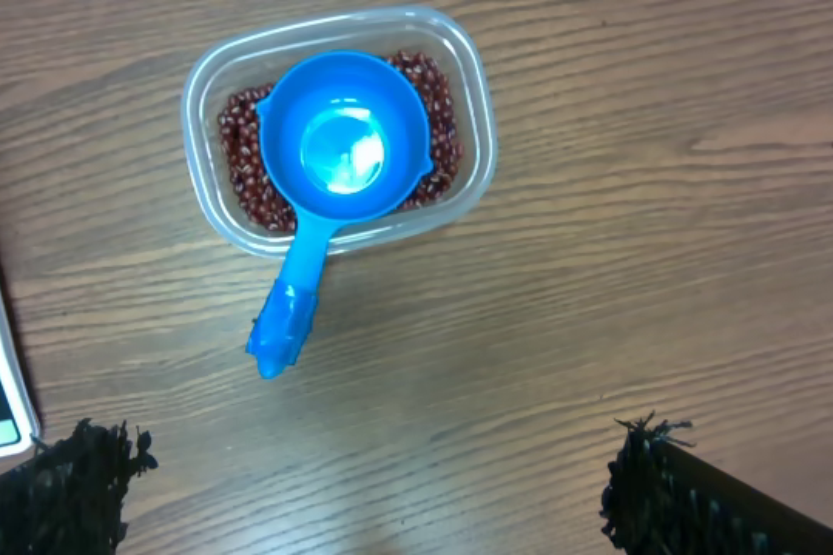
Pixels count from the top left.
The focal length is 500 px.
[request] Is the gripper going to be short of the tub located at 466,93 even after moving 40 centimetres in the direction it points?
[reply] No.
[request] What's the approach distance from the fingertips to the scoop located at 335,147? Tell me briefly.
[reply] 23.0 centimetres.
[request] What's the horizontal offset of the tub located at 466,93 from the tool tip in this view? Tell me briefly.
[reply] About 4.7 centimetres right, I think.
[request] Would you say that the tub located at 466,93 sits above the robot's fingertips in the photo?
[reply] Yes.
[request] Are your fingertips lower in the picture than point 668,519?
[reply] No.
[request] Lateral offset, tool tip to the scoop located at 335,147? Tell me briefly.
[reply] Close to 2.6 centimetres left.
